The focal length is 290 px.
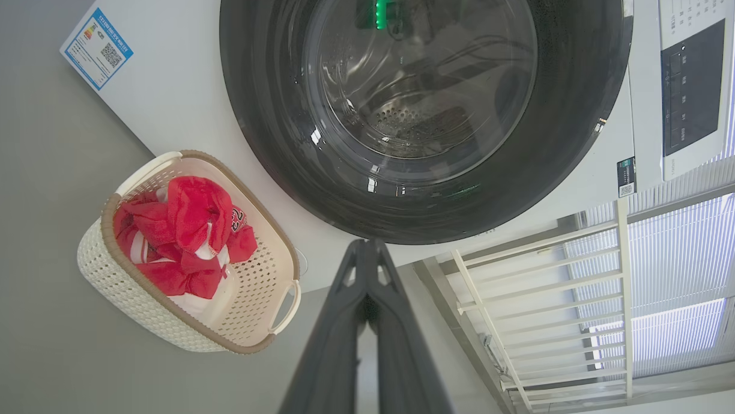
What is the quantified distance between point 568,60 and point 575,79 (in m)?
0.025

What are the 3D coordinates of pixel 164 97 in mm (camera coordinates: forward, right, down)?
(496, -347, -188)

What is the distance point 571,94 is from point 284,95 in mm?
402

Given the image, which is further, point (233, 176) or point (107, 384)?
point (233, 176)

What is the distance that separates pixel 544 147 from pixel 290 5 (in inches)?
15.91

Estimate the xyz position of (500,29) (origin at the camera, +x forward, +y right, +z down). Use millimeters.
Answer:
(388, 177, -235)

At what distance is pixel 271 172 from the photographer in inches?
20.11

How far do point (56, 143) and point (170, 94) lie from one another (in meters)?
0.179

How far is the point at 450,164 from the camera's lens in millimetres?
493

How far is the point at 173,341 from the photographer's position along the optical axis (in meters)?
0.443

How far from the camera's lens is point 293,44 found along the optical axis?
0.428 meters

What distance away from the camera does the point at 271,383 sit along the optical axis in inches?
23.65

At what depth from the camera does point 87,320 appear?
364 millimetres

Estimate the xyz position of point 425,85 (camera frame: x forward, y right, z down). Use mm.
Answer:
(453, 89, -187)

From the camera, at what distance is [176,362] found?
44.8 cm

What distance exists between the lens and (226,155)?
0.533m

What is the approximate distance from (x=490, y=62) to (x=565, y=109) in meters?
0.120

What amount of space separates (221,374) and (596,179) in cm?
69.2

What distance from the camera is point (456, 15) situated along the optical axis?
388 millimetres
